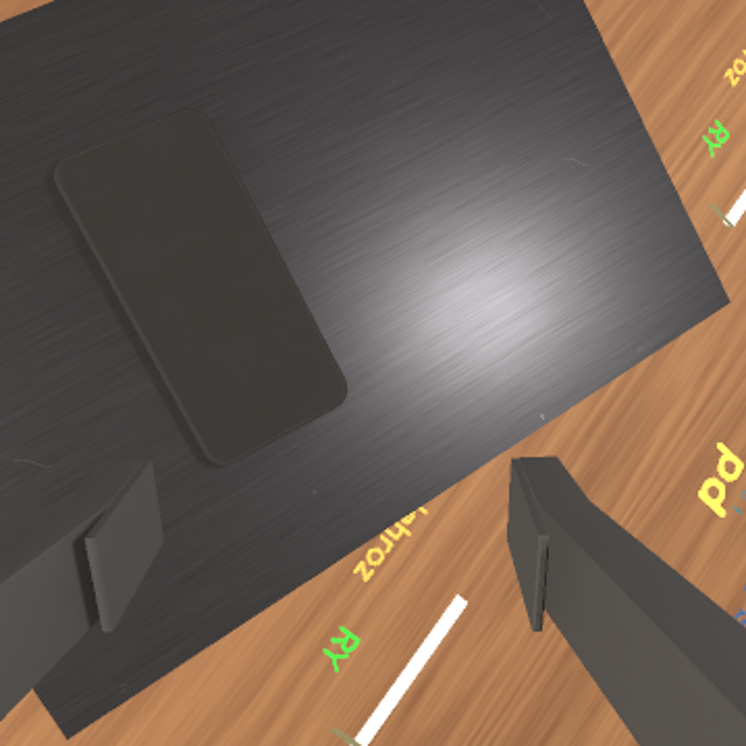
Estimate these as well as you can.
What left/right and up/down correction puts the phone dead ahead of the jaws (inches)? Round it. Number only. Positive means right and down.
[-3, -1]

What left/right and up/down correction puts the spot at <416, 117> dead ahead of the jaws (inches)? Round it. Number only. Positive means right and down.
[1, -3]

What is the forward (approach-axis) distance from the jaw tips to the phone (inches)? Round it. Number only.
6

